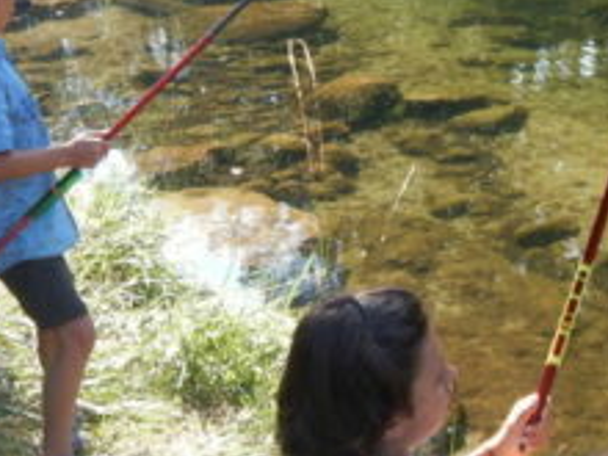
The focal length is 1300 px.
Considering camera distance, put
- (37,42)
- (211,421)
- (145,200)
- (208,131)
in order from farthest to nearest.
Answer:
(37,42) > (208,131) > (145,200) > (211,421)

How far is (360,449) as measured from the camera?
1899 millimetres

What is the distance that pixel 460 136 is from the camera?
6.47m

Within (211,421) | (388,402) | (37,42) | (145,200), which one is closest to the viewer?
(388,402)

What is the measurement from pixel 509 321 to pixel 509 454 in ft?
7.65

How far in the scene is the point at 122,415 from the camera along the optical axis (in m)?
3.66

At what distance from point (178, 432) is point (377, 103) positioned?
12.0 ft

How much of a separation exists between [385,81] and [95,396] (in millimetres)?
3961

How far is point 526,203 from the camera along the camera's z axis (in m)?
5.67

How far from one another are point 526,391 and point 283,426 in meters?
2.44

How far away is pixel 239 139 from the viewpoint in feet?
22.1

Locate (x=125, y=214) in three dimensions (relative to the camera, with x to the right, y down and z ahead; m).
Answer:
(-0.67, -0.05, 5.10)

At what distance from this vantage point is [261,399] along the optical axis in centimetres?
385

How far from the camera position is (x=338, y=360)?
6.18 feet

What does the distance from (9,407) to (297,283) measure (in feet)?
4.58

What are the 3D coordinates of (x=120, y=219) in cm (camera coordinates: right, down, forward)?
(-68, -3, 501)

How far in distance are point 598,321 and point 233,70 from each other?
3.74 meters

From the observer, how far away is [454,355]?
4.51m

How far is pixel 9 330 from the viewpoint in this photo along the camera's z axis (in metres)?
4.07

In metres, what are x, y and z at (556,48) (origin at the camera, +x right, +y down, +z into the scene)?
(1.54, -1.10, 7.78)

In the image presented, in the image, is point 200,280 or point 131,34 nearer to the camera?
point 200,280

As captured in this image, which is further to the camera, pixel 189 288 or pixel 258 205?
pixel 258 205

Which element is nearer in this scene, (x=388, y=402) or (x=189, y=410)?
(x=388, y=402)
